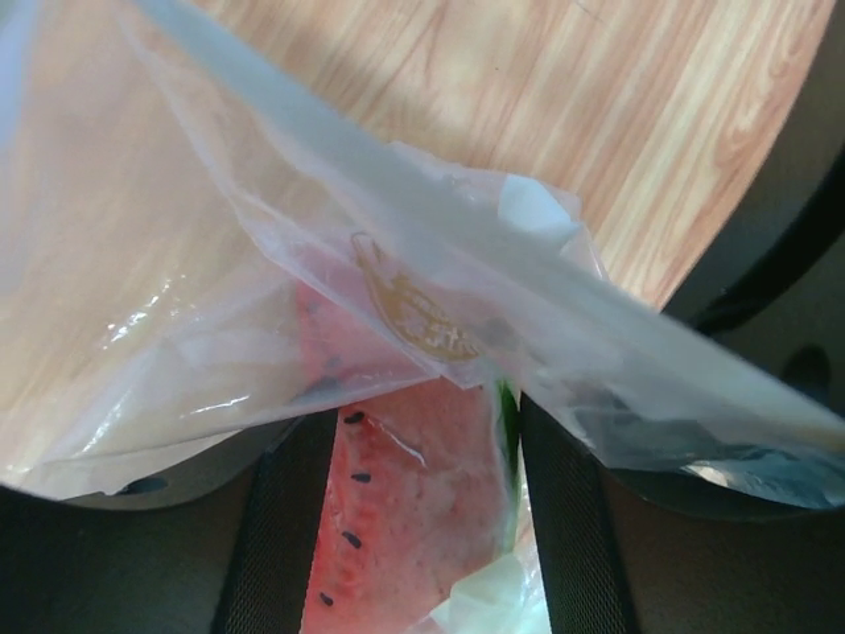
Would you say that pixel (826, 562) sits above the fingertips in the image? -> Nope
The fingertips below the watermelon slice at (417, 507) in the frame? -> Nope
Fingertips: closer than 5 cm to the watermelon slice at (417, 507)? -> Yep
